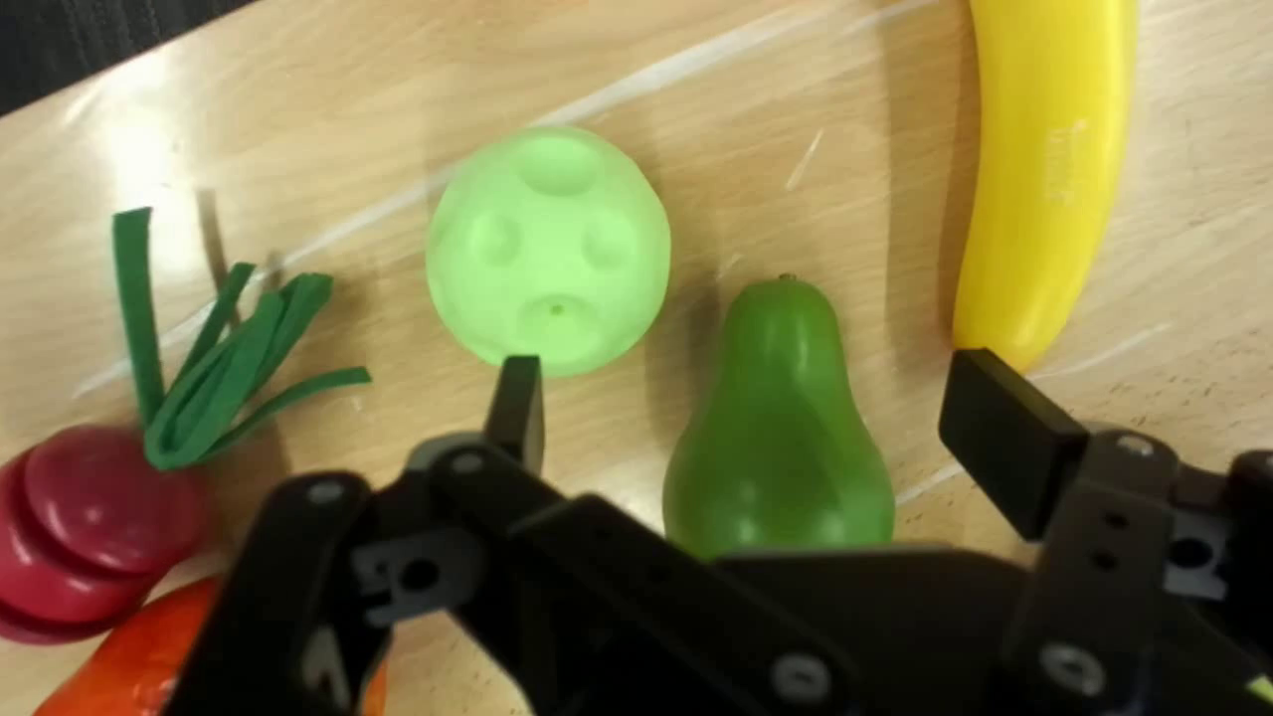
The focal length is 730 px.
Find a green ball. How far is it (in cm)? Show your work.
Pixel: (550, 235)
Endpoints: (431, 224), (668, 274)
Size in pixels = √((668 − 431)² + (274 − 224)²) = 242 px
Actual size ≈ 6.3 cm
Distance from the camera = focal length × actual size ÷ size in pixels = 730 × 6.3 ÷ 242 = 19.0 cm
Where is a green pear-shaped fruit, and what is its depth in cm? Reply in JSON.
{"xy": [776, 485], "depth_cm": 17.8}
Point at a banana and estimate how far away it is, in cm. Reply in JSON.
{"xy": [1054, 43], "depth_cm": 17.8}
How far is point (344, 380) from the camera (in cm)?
22.1
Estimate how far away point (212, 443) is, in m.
0.203
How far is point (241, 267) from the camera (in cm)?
20.9
